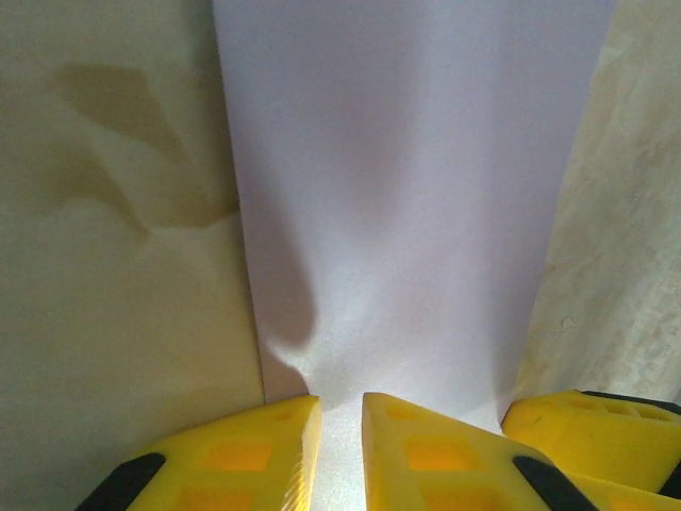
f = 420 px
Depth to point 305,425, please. The depth is 0.075 m.
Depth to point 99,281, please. The depth is 0.055 m.
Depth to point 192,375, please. The depth is 0.070 m.
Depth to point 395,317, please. The depth is 0.098 m.
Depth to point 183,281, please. The depth is 0.062 m.
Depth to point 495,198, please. The depth is 0.103 m.
